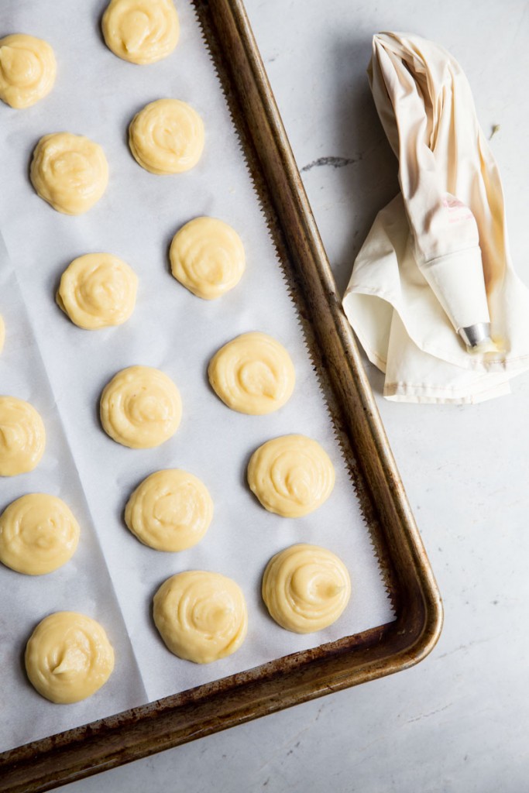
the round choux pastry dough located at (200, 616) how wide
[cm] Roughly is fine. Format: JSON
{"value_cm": 4}

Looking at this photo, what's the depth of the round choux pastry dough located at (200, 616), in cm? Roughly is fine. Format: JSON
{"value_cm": 42}

